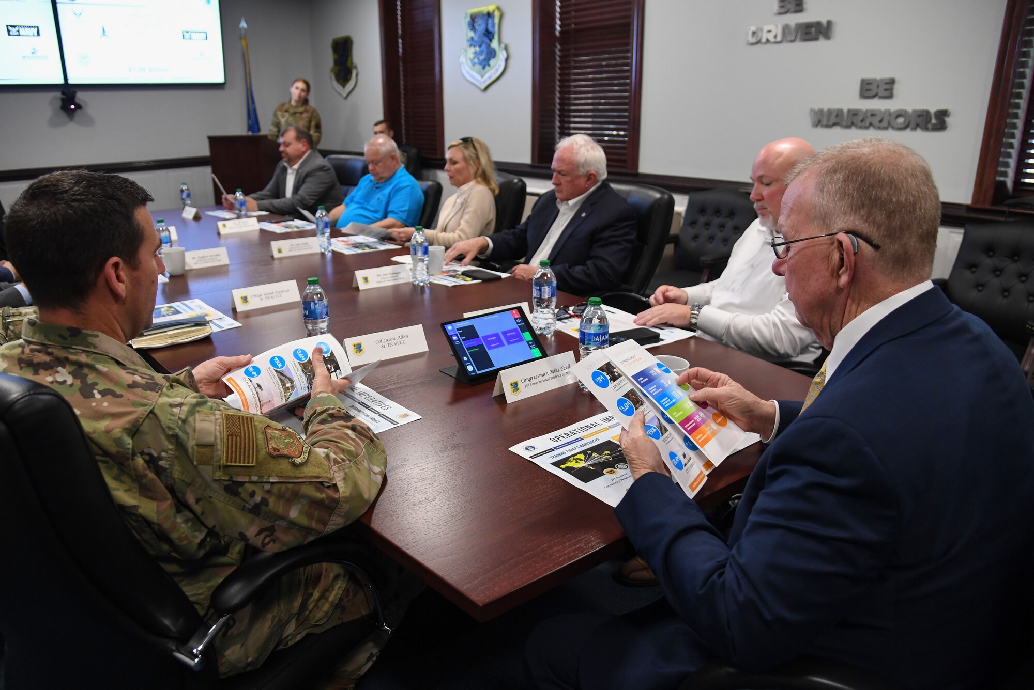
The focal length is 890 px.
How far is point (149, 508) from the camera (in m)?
1.04
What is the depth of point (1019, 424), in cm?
99.2
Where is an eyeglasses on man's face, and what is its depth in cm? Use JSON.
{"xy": [785, 242], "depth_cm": 113.8}
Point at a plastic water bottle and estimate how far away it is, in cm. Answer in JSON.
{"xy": [592, 330], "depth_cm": 175.9}
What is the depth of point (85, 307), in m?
1.09
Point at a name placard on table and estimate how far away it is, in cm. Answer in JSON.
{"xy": [535, 377], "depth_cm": 158.0}
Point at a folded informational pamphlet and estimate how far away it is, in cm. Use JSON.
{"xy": [660, 410], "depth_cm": 129.7}
